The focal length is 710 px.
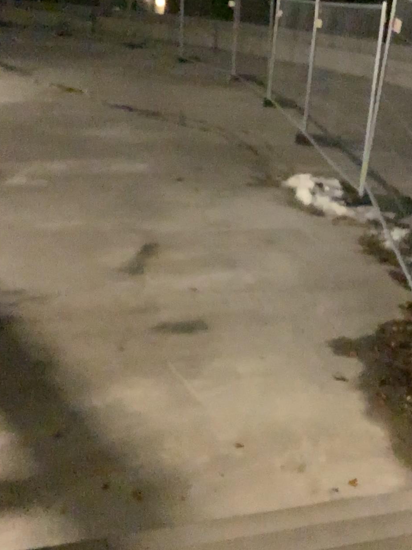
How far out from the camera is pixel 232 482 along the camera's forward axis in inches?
133

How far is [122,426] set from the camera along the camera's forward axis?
377 cm

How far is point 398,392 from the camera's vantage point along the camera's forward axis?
13.6ft

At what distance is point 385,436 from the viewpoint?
12.4 feet

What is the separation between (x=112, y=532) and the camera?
292 cm

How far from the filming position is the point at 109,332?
4.65 meters

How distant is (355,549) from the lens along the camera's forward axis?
239 cm

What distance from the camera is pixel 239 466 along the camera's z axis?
3.51 m

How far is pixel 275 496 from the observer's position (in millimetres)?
3274

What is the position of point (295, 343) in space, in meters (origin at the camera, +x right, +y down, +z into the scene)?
(0.59, 0.45, 4.72)

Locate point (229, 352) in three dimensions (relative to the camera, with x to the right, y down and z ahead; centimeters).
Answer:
(15, 49, 453)
